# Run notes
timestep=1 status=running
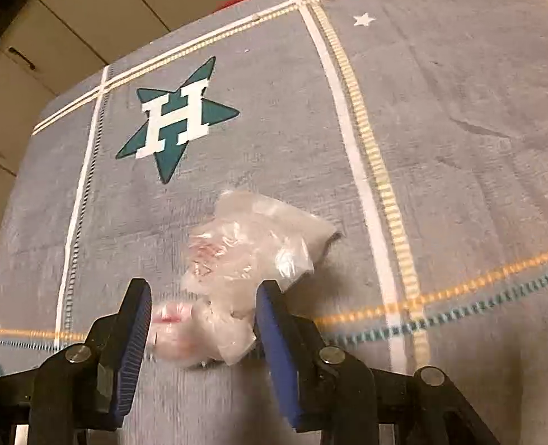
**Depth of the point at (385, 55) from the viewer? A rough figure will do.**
192 millimetres

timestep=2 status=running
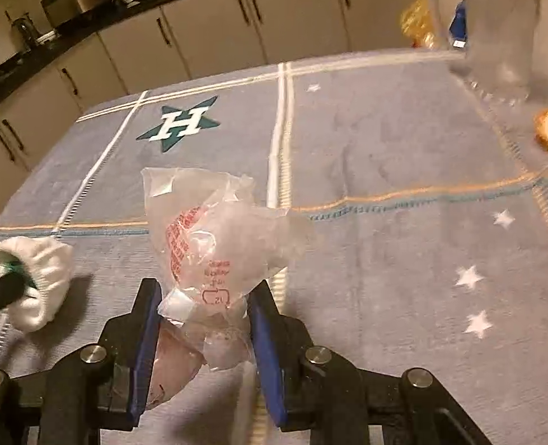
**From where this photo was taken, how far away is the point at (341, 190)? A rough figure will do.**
251 millimetres

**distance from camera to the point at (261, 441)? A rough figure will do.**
144 millimetres

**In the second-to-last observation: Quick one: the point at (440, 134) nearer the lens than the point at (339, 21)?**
yes

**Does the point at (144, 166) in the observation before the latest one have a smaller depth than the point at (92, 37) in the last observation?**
yes

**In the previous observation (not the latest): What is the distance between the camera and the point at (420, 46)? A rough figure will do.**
185 millimetres

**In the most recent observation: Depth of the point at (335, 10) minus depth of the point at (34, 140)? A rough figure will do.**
212 millimetres

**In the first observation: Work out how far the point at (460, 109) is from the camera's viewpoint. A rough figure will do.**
161 millimetres

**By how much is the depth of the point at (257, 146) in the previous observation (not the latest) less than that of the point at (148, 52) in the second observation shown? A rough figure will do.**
1151 millimetres

